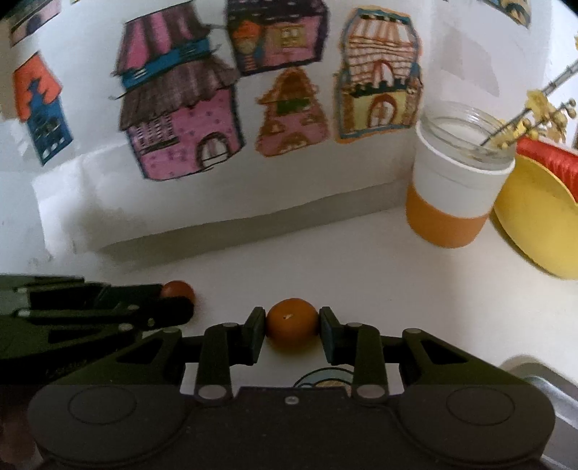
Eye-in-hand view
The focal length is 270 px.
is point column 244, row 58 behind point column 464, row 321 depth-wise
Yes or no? no
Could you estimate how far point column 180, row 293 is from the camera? ~17.0 centimeters
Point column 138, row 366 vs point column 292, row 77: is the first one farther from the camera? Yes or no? no
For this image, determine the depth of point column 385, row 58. ~14.7 centimeters
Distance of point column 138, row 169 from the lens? ~15.4 centimeters
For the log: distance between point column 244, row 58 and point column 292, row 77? ~3.2 centimeters
